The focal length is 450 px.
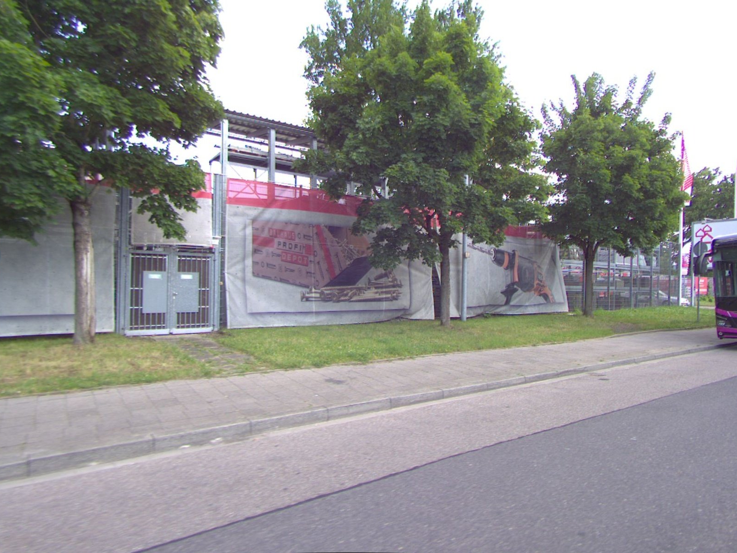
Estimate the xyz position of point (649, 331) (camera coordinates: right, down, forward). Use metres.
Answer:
(8.63, 1.63, 14.30)

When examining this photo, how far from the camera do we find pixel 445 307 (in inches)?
564

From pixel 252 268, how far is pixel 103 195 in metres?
4.04

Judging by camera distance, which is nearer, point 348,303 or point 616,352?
point 616,352

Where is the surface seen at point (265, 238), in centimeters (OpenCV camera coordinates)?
(-295, -103, 1287)

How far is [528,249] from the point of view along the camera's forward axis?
20.0m

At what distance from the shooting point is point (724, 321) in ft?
42.5

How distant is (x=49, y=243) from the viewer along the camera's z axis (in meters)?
9.60

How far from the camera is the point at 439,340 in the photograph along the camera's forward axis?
10347mm

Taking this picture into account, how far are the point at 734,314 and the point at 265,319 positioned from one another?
42.2 ft

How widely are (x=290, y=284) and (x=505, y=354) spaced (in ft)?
20.8

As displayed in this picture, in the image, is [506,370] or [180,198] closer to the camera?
[506,370]

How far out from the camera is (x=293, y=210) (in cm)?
1331

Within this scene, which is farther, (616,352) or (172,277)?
(172,277)

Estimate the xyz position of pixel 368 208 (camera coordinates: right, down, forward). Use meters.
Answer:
(-0.01, -1.90, 13.29)

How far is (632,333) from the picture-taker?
1379 cm

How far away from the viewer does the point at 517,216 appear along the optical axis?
1249 cm

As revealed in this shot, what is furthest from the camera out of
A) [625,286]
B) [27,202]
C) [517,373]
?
[625,286]

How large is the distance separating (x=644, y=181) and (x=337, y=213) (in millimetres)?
10555

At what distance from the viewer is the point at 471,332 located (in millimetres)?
12018

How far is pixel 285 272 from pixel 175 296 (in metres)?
3.07

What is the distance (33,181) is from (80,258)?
234cm

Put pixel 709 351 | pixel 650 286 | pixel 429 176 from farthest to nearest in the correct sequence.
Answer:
pixel 650 286 → pixel 709 351 → pixel 429 176
